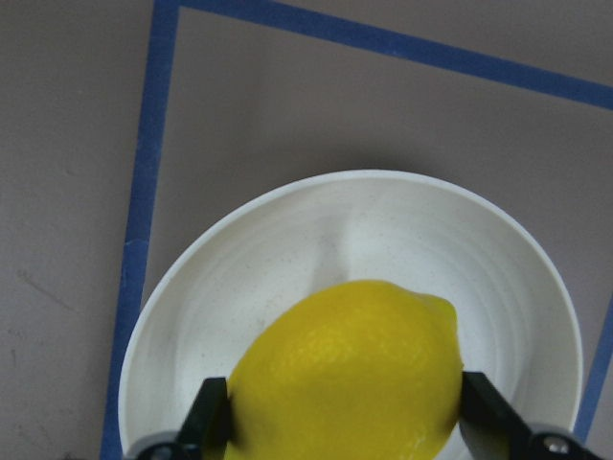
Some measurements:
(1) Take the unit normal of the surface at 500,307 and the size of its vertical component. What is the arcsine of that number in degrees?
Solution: 63 degrees
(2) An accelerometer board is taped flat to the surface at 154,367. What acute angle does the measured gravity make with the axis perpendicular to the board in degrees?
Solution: 54 degrees
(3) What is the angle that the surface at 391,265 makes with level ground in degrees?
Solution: 4 degrees
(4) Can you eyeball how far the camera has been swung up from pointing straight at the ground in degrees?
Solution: 13 degrees
